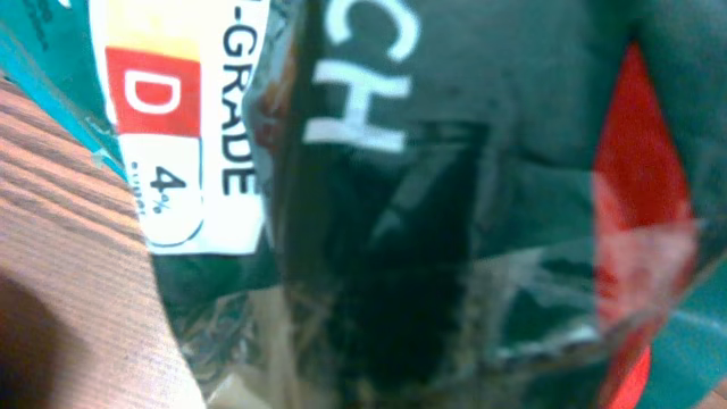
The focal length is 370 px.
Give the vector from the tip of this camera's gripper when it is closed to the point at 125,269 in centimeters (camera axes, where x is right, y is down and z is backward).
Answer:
(-10.2, -0.6, -6.1)

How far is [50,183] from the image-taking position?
0.486 feet

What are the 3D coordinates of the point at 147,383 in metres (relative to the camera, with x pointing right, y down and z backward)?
(-0.101, 0.082, -0.168)

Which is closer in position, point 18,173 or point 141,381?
point 18,173

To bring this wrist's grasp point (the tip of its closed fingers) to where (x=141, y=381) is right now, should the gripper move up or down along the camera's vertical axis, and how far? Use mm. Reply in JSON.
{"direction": "down", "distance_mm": 47}

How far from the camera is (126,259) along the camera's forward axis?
155 millimetres

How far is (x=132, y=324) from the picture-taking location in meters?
0.162

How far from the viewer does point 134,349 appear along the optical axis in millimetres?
165

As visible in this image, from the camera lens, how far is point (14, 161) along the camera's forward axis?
0.481 feet

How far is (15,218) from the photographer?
15.2 cm

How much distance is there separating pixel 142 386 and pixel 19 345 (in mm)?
56

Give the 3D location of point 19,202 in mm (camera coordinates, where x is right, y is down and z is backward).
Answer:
(-143, -1, -150)

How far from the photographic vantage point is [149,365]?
16.6 cm

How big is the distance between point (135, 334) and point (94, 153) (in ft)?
0.264

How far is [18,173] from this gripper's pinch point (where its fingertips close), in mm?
156

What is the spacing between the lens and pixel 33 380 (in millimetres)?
168

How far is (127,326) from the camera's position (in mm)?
162

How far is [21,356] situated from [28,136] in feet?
0.329

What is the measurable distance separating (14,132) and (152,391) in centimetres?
12.4

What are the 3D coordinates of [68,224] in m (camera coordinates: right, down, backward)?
(-0.124, 0.008, -0.152)

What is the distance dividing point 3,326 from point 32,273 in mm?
30
